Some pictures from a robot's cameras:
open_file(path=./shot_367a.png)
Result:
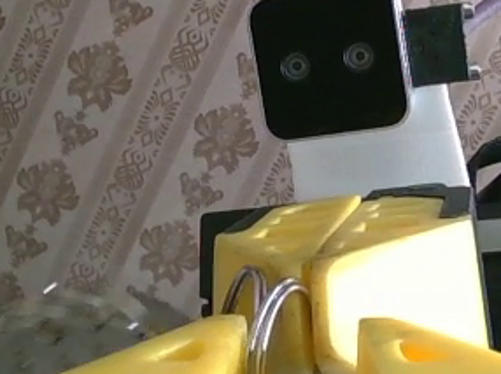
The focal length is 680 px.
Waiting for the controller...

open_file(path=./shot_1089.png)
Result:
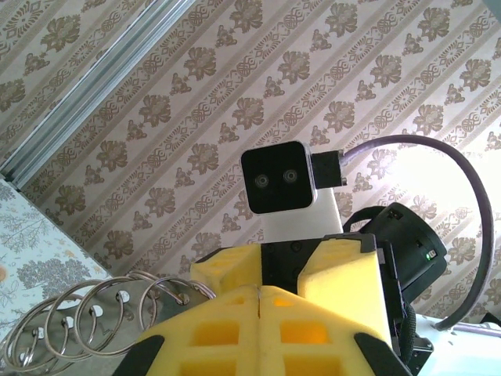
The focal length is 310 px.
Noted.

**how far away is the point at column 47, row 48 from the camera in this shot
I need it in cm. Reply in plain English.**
Estimated at 46.7 cm.

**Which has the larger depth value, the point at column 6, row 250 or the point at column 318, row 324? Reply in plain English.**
The point at column 6, row 250 is the more distant one.

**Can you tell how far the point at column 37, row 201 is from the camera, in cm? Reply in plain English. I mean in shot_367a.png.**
I'd estimate 72.7 cm.

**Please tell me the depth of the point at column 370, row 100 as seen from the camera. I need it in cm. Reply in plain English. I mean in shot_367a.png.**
I'd estimate 18.7 cm.

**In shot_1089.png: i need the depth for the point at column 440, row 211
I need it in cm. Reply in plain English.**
I'd estimate 68.4 cm.

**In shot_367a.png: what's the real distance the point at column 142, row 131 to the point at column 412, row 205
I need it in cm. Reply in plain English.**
Approximately 56.9 cm.

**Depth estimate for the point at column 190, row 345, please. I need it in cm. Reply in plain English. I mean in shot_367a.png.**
The point at column 190, row 345 sits about 8.4 cm away.

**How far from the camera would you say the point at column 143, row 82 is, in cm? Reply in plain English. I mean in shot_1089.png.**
Looks like 63.1 cm.

